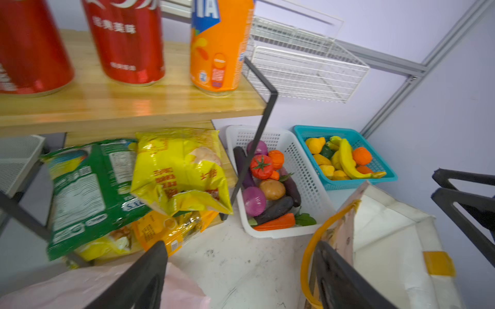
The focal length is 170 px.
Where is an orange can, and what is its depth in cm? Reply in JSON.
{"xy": [222, 18], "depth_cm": 16.6}
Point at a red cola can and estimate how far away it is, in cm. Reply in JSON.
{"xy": [124, 23], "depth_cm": 15.2}
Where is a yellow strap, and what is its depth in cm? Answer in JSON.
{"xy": [305, 288], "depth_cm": 34.0}
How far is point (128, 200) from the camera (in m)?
0.259
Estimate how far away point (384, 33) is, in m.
0.497
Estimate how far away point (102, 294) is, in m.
0.063
